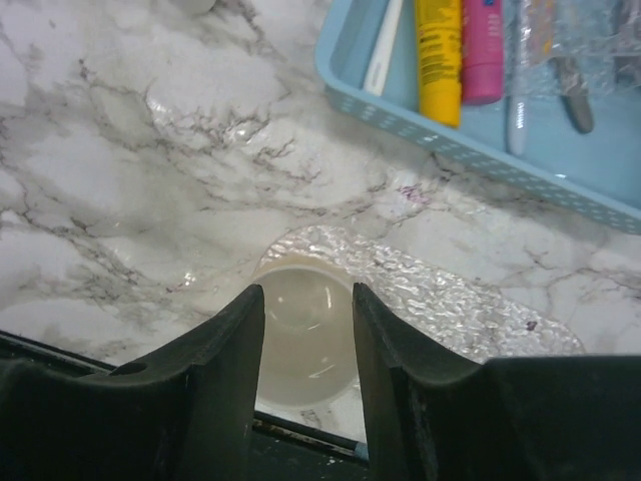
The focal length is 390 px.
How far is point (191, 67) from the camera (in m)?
0.296
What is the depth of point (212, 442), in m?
0.080
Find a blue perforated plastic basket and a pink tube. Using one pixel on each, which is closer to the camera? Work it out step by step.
Blue perforated plastic basket: at (588, 174), depth ≈ 31.1 cm
Pink tube: at (482, 75), depth ≈ 27.6 cm
Compare the depths: 27.6 < 31.1
Answer: pink tube
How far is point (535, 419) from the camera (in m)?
0.031
